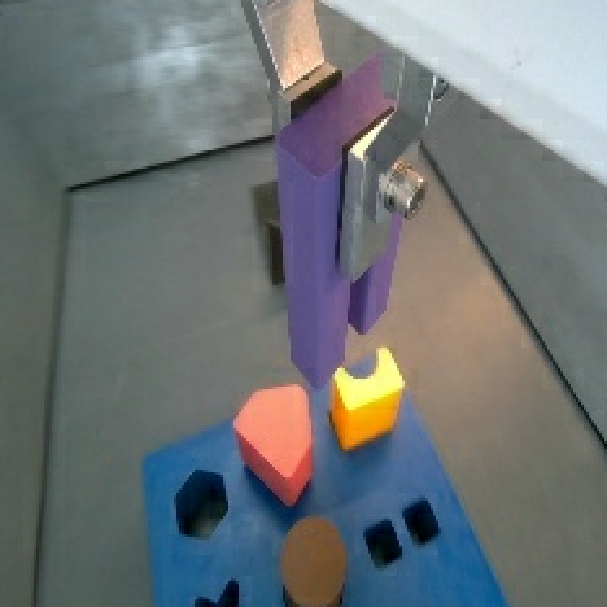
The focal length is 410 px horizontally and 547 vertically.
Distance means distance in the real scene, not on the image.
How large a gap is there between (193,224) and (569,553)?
19.40 inches

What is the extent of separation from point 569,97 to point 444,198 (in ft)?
1.780

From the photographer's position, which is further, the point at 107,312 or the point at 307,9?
the point at 107,312

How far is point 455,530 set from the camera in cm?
30.1

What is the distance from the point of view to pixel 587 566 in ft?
1.089

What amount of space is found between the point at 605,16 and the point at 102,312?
19.93 inches

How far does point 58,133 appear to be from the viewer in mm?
577

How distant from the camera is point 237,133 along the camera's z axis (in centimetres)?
62.6

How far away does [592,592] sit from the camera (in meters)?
0.323

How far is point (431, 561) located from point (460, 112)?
0.478 m

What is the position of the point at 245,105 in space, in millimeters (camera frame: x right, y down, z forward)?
(-89, -229, 627)

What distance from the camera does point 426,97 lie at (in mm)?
96

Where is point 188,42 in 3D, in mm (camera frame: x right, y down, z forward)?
(-172, -292, 607)

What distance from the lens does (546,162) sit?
483 millimetres

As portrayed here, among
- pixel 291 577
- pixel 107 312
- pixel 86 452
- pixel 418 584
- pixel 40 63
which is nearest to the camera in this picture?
pixel 291 577

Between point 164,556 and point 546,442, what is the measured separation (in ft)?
1.153

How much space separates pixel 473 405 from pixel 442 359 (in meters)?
0.049

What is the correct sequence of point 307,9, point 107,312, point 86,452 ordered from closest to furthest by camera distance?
point 307,9, point 86,452, point 107,312

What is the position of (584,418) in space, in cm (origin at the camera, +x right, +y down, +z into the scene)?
(28.1, 8.7, 39.8)

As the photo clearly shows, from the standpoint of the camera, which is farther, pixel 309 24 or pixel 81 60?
pixel 81 60

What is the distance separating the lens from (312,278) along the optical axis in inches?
5.73

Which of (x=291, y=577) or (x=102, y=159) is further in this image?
(x=102, y=159)

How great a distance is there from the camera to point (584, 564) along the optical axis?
0.333 m
